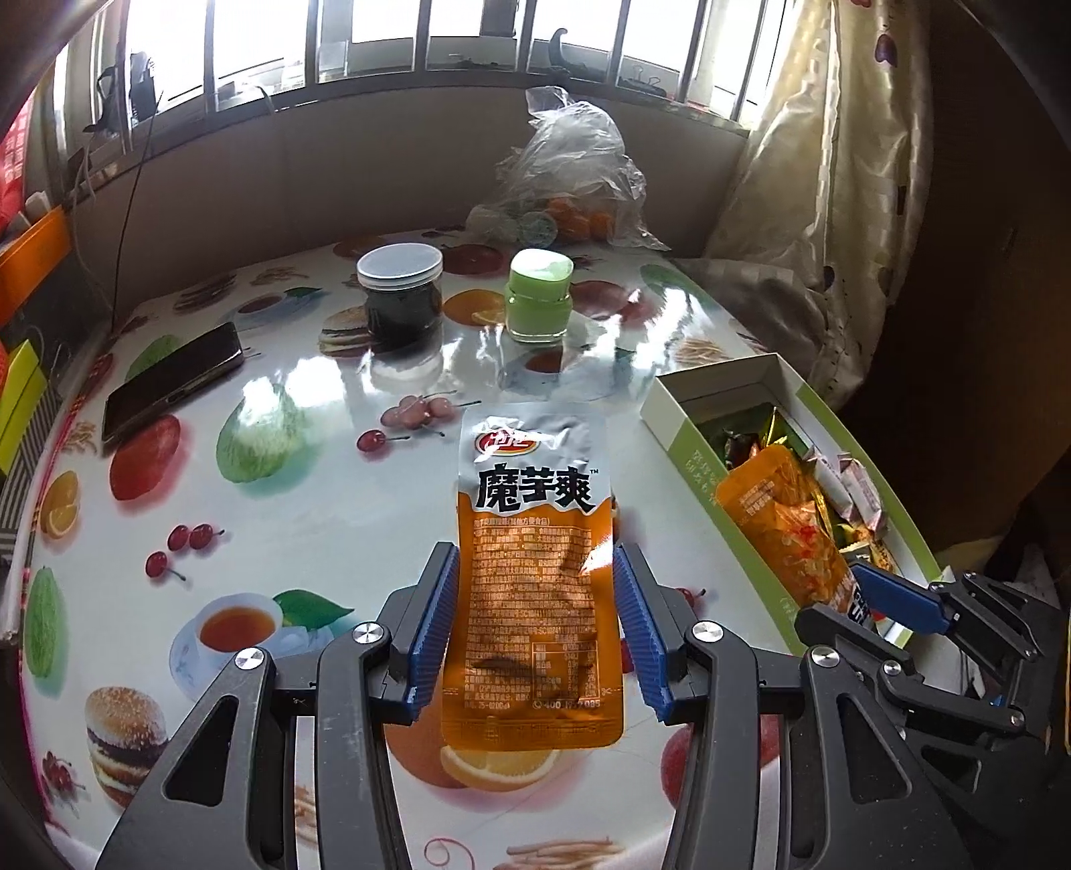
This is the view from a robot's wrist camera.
- Thinking about the orange-and-silver foil snack pouch, would the dark jar seen at column 403, row 295 need to go farther away from the camera or closer to the camera to end up in the same spot?
- Closer.
- From this view, does the small jar seen at column 539, row 295 appear narrower than 9.6 cm?
- Yep.
- Toward the plastic bag seen at column 577, row 174: must the dark jar seen at column 403, row 295 shift left or right in the frame?
- Right.
